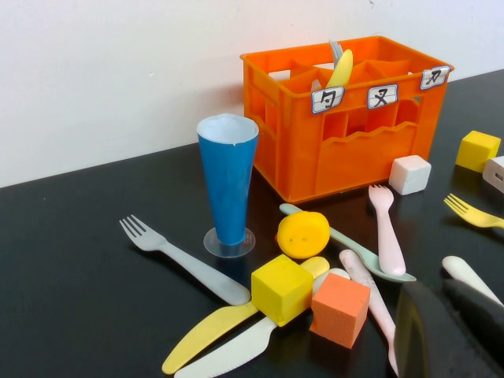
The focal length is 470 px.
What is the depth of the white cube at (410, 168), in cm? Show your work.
Real size ≈ 4.7 cm
Opposite edges: (405, 194), (414, 155)
Apparent size = √((414 − 405)² + (194 − 155)²) = 40 px
Depth = focal length × real size ÷ apparent size = 470 × 4.7 ÷ 40 = 55.2 cm
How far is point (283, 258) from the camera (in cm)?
40.0
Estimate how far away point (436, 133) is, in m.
0.69
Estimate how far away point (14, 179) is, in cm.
56.1
